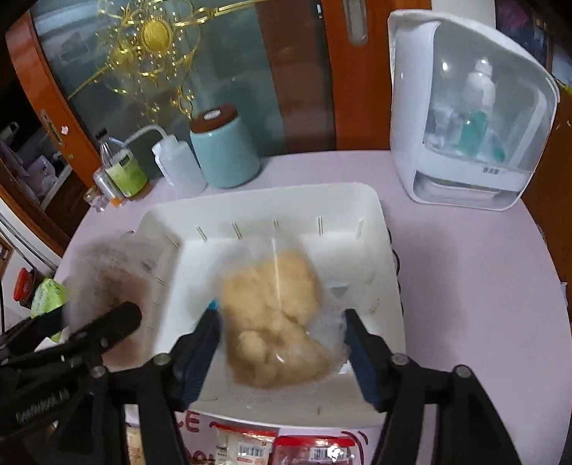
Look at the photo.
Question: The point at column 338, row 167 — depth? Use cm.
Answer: 41.8

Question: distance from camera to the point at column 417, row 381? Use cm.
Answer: 5.8

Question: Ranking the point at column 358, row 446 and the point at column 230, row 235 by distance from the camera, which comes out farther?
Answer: point at column 230, row 235

